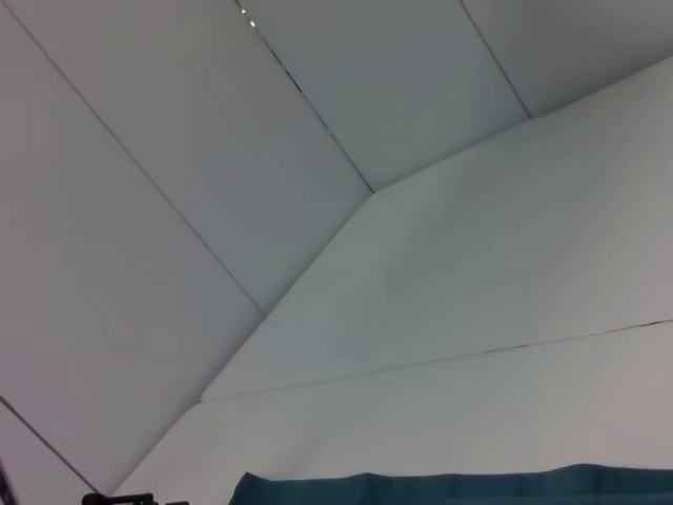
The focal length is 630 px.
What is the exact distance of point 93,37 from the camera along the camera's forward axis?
1.038 metres

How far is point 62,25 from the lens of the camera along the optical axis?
101.1 cm

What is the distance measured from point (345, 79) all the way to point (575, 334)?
78.8 cm

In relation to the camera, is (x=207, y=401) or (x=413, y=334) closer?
(x=413, y=334)

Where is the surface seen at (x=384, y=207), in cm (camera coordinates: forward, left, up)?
(122.9, -8.2, 9.3)

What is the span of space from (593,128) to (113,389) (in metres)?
0.788

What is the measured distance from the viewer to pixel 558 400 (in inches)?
18.23

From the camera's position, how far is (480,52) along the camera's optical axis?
1.017 meters

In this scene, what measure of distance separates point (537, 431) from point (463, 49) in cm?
73.7

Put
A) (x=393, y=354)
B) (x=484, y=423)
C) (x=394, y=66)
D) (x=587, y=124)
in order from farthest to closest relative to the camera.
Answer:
(x=394, y=66) → (x=587, y=124) → (x=393, y=354) → (x=484, y=423)

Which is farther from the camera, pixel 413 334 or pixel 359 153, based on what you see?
pixel 359 153

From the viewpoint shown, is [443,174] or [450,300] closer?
[450,300]

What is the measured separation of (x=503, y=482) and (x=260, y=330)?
73.9 cm

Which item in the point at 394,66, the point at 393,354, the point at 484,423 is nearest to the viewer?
the point at 484,423

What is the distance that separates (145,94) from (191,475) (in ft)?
2.063

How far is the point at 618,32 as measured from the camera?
2.932ft

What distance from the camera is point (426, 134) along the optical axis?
116.5 cm

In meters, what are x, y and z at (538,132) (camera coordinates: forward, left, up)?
(0.995, -0.306, 0.193)

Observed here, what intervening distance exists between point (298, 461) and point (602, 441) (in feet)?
1.068

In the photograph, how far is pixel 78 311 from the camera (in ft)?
3.162

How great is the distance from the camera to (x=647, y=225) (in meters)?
0.580

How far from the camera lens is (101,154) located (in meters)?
1.021

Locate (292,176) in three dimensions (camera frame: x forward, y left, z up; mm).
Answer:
(1240, 96, 156)
